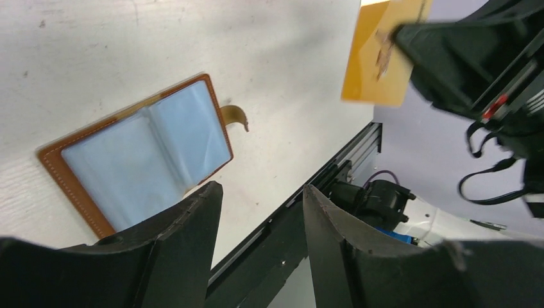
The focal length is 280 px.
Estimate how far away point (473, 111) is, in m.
0.202
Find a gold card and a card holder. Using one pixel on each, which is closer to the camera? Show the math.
Gold card: pixel (378, 70), depth: about 19.8 cm
Card holder: pixel (125, 166), depth: about 23.1 cm
Comparison: 19.8 < 23.1
Closer to the camera: gold card
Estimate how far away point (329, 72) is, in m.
0.490
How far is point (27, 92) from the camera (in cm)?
17.8
